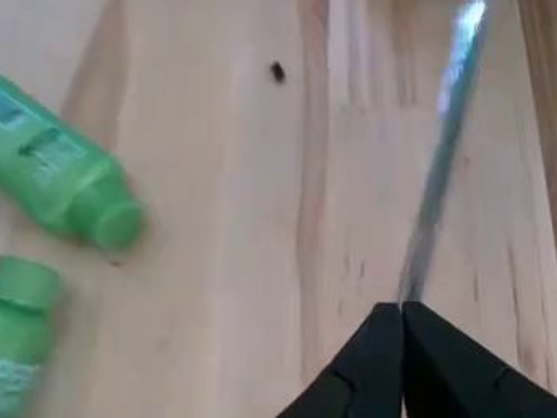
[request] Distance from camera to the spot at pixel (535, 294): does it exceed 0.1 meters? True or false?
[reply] true
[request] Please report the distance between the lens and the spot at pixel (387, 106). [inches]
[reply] ~9 inches
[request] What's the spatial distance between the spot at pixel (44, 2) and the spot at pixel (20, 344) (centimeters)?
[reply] ~18 centimeters
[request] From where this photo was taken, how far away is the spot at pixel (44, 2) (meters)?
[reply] ~0.29 meters
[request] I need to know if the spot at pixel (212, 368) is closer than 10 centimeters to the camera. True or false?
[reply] false
